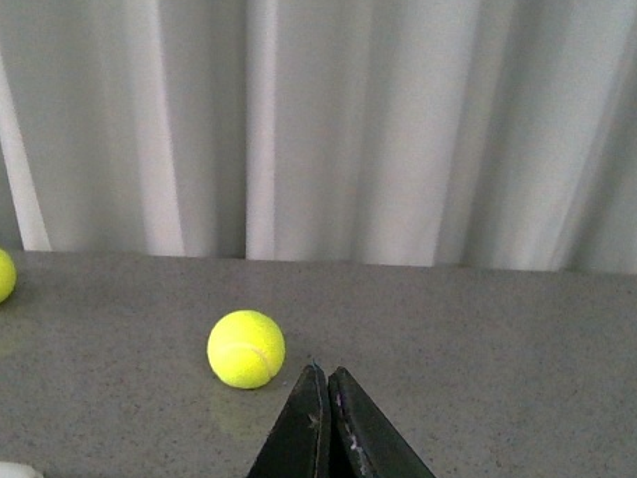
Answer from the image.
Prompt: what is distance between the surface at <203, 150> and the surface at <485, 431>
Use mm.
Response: about 412 mm

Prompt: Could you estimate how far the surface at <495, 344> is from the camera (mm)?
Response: about 582 mm

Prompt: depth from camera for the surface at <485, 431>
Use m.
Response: about 0.474 m

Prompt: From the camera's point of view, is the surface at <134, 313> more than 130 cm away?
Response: no

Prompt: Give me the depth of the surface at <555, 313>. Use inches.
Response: about 25.2 in

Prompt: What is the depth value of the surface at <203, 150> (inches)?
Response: about 25.0 in

